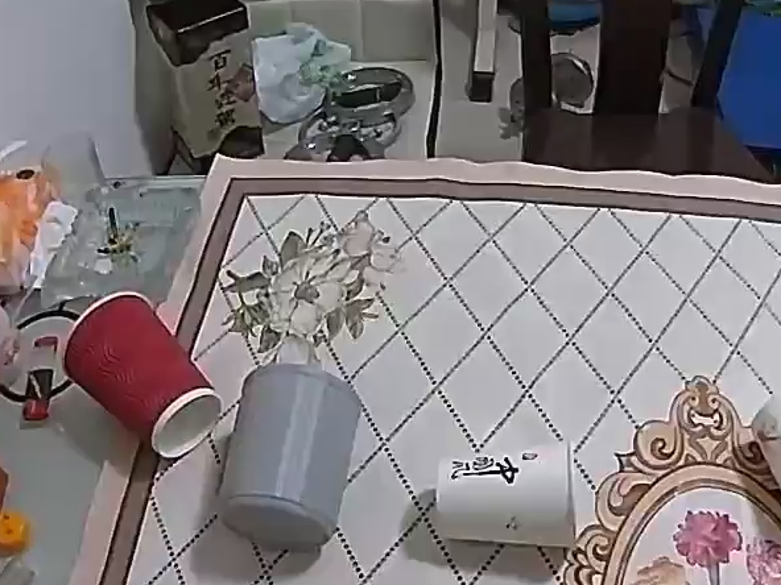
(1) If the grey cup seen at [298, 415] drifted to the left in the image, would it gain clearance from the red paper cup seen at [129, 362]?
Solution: no
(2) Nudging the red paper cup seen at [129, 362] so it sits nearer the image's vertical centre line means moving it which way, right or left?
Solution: right
